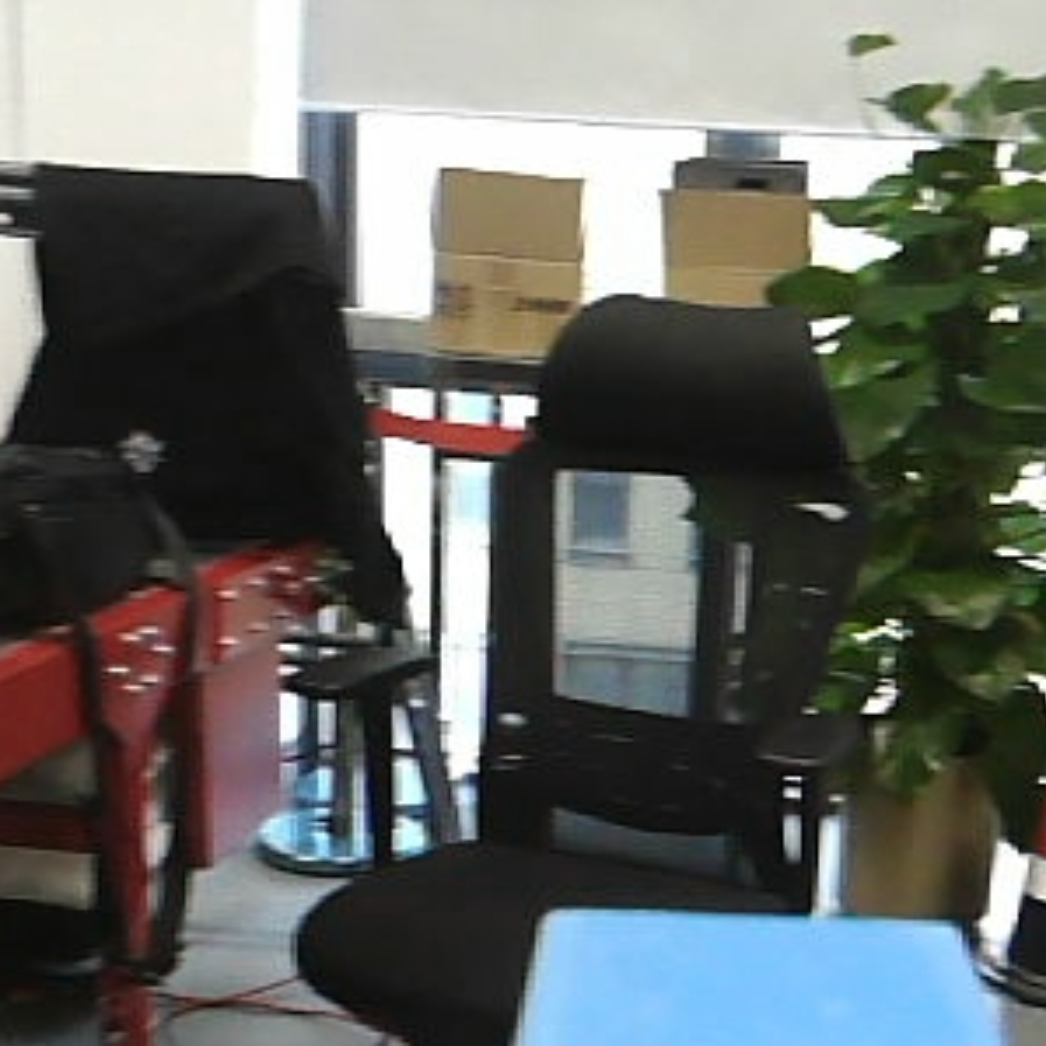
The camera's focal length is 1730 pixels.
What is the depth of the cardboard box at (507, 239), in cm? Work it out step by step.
Real size: about 27.7 cm
Edge pixels: (504, 355), (510, 177)
Size in the image = sqrt((510 - 504)^2 + (355 - 177)^2) = 178 px
Depth = focal length * real size / size in the image = 1730 * 27.7 / 178 = 269.2 cm
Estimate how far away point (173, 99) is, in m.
3.076
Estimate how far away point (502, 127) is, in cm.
325.9
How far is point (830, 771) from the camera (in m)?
1.895
